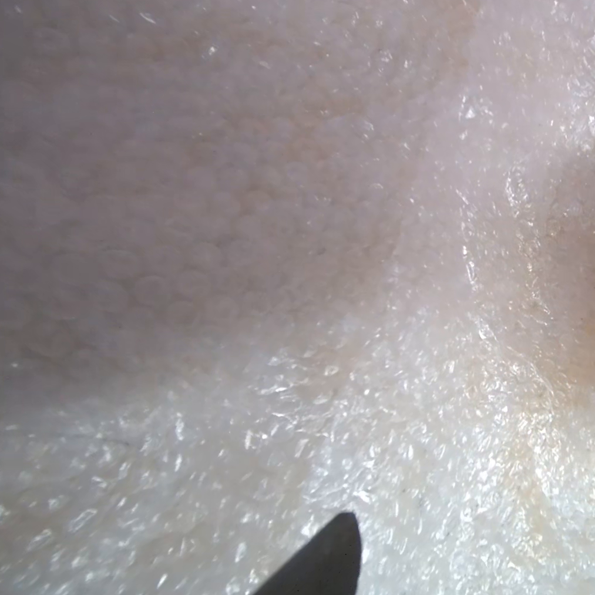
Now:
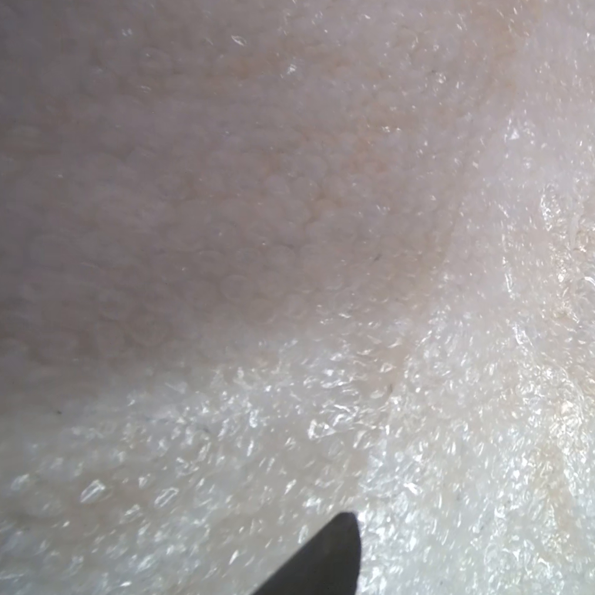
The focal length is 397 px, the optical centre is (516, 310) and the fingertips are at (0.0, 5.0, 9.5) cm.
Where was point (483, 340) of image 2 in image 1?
[441, 336]
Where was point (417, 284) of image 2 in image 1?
[364, 279]
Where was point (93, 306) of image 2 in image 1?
out of view
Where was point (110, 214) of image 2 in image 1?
out of view
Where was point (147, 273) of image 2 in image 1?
[46, 276]
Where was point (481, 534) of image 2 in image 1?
[446, 540]
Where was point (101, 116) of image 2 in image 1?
out of view
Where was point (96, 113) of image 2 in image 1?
out of view
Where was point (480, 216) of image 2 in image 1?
[434, 203]
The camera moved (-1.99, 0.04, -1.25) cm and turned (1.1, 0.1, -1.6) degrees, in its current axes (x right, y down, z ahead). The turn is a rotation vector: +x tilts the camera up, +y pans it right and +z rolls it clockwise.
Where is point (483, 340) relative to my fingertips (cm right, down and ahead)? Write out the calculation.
Match in image 1: (441, 336)
Lens distortion: small
Corrected for the turn = (441, 336) rotated by (-1.1, -0.1, 1.6) degrees = (439, 342)
Parallax in x = 439 - 483 = -44 px
Pixels from centre = 439 - 516 = -77 px
Depth = (focal length * move right - pixels from centre * move ahead) / parallax = (397 * (-1.99) - (-77) * (-1.25)) / (-44) = (-790.03 - 96.25) / (-44) = -886.28 / (-44) = 20.1 cm
Right of the camera = (x - centre x) * depth / focal length = (483 - 516) * 20.1 / 397 = -1.7 cm
Down from the camera = (y - centre y) * depth / focal length = (340 - 310) * 20.1 / 397 = 1.5 cm
From the fingertips = (right, down, depth) - fingertips = (-1.7, 1.5, 20.1) - (0.0, 5.0, 9.5) = (-1.7, -3.5, 10.6) cm
Between the fingers? no
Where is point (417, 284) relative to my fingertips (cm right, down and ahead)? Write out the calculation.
Match in image 1: (364, 279)
Lens distortion: small
Corrected for the turn = (364, 279) rotated by (-1.1, -0.1, 1.6) degrees = (364, 282)
Parallax in x = 364 - 417 = -53 px
Pixels from centre = 364 - 516 = -152 px
Depth = (focal length * move right - pixels from centre * move ahead) / parallax = (397 * (-1.99) - (-152) * (-1.25)) / (-53) = (-790.03 - 190) / (-53) = -980.03 / (-53) = 18.5 cm
Right of the camera = (x - centre x) * depth / focal length = (417 - 516) * 18.5 / 397 = -4.6 cm
Down from the camera = (y - centre y) * depth / focal length = (284 - 310) * 18.5 / 397 = -1.2 cm
From the fingertips = (right, down, depth) - fingertips = (-4.6, -1.2, 18.5) - (0.0, 5.0, 9.5) = (-4.6, -6.2, 9.0) cm
Between the fingers? no
